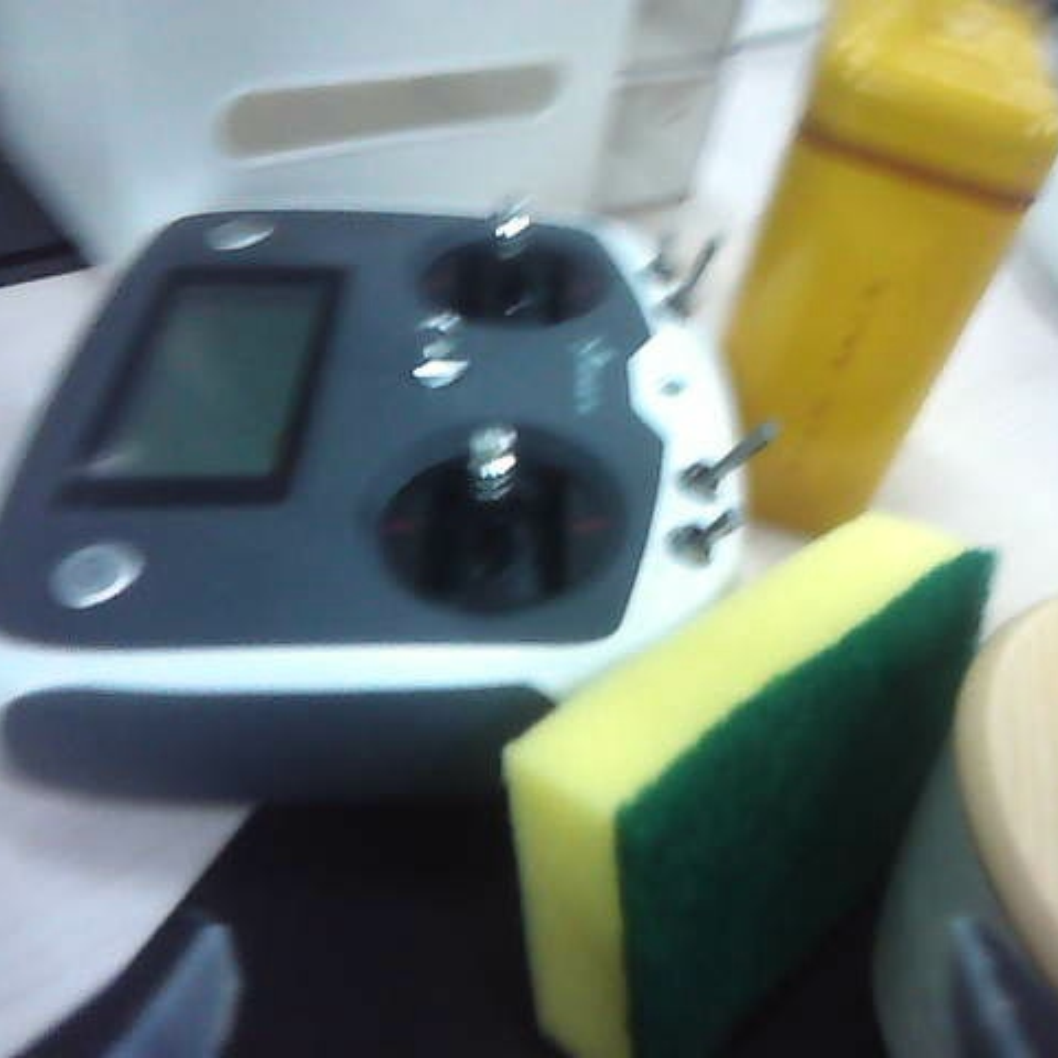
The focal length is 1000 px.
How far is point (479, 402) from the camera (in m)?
0.22
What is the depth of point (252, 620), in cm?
17.7
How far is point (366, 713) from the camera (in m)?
0.18
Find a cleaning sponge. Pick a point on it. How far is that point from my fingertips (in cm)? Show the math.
Where the fingertips would meet: pixel (582, 932), depth: about 9.5 cm
Cleaning sponge: pixel (708, 805), depth: about 15.5 cm
Ahead = object depth - fingertip depth = 15.5 - 9.5 = 6.0 cm
Right of the fingertips: about 1.4 cm
Down from the fingertips: about 0.5 cm
Straight-line distance = sqrt(ahead^2 + right^2 + down^2) = sqrt(6.0^2 + 1.4^2 + 0.5^2) = 6.2 cm
